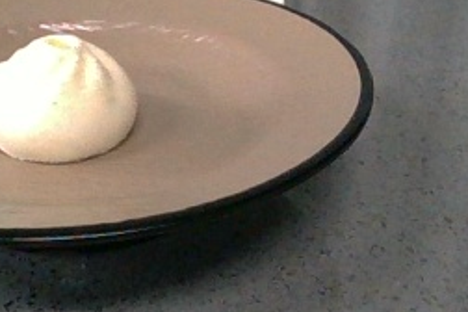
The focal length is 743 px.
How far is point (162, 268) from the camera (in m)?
0.250
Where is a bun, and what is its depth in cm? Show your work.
Pixel: (60, 98)
Edge pixels: (52, 164), (64, 35)
Span in pixels = sqrt((64 - 52)^2 + (164 - 35)^2) = 130 px
Real span: about 4.9 cm
Distance = focal length * real span / span in pixels = 743 * 4.9 / 130 = 28.0 cm
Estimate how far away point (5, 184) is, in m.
0.271
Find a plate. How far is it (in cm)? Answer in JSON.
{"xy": [195, 75], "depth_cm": 32.9}
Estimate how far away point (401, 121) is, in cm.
35.5
